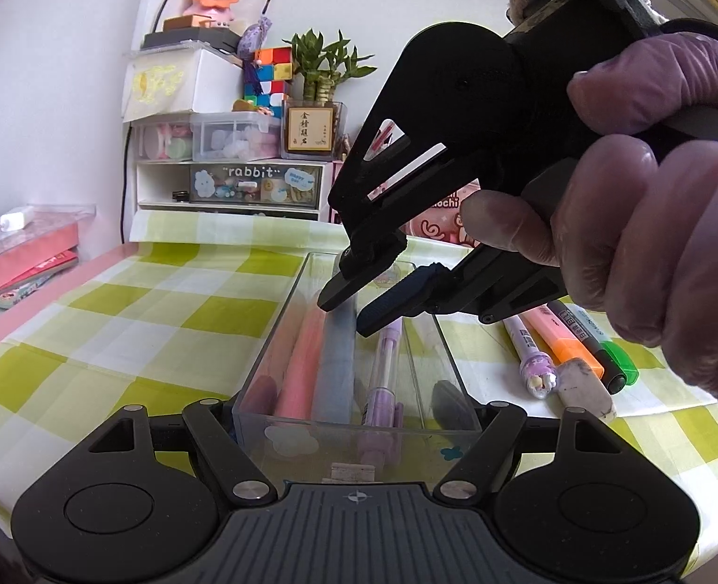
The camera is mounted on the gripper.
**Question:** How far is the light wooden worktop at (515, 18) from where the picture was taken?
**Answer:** No light wooden worktop in view.

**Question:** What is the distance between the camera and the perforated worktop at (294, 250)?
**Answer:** Not in frame.

